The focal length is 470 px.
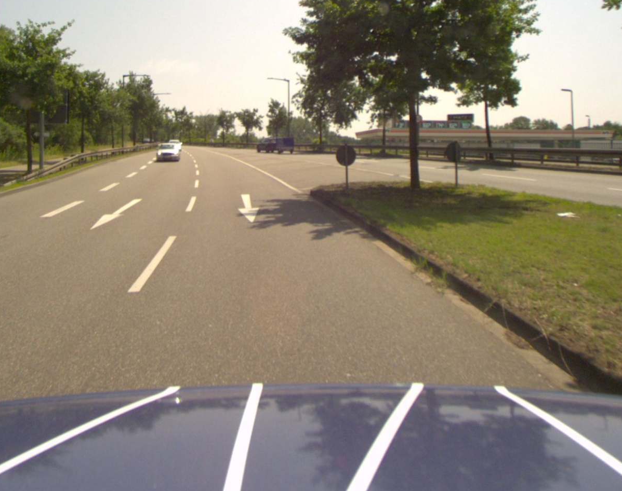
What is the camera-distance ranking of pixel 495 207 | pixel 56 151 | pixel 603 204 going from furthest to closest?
pixel 56 151 → pixel 603 204 → pixel 495 207

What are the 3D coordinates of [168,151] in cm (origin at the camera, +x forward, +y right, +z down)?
(3419, -1092, -699)

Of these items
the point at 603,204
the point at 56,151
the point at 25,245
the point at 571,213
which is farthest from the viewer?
the point at 56,151

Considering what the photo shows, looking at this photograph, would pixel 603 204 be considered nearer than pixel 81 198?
Yes

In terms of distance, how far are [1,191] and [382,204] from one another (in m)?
13.4

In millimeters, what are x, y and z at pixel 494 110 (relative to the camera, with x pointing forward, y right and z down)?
(25990, 9839, -7382)

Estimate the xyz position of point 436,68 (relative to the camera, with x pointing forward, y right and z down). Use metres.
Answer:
(10.59, 2.81, -4.03)

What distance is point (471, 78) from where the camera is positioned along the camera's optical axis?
11.5m

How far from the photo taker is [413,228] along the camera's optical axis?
324 inches

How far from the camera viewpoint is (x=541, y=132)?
60484 mm

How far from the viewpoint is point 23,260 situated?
283 inches

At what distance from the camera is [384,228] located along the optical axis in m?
8.05

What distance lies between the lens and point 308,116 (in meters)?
50.4

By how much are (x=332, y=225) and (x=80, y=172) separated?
21.0m

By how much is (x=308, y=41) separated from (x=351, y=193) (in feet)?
14.0

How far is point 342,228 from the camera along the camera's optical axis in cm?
903

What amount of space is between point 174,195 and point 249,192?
8.07 feet

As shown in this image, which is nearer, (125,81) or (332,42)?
(332,42)

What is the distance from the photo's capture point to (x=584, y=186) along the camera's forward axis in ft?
50.7

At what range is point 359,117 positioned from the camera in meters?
48.4

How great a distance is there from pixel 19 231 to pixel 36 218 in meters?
1.93

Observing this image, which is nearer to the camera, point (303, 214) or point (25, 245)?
point (25, 245)

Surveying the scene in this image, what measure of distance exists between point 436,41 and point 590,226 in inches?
198
